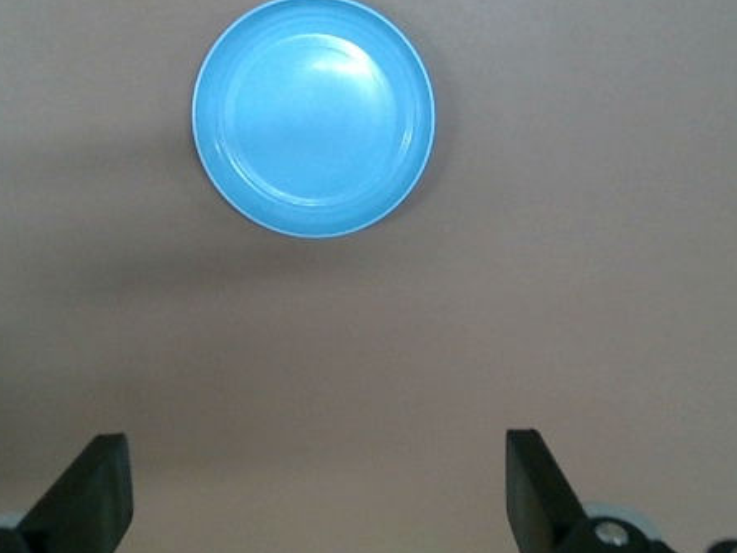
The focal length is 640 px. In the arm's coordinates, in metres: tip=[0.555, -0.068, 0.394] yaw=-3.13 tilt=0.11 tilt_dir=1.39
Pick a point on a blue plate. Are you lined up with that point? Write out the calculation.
Blue plate: pixel (313, 91)
Going straight down, the gripper lands at: (355, 175)
Gap right in the picture ≈ -0.034 m
Gap up in the picture ≈ 0.071 m
Picture right, in the arm's axes = (cos(yaw), sin(yaw)) = (cos(-3.13), sin(-3.13)) = (-1.000, -0.012)
Picture up, in the arm's axes = (-sin(yaw), cos(yaw)) = (0.012, -1.000)
Move = gap right × picture right + gap up × picture up = -0.034 × (-1.000, -0.012) + 0.071 × (0.012, -1.000) = (0.035, -0.071) m
Goal = tip + move = (0.555, -0.068) + (0.035, -0.071) = (0.590, -0.139) m
Distance to move = √(0.035² + (-0.071)²) = 0.079 m
Lined up (within 0.02 m)? 0.079 ≥ 0.02, so no
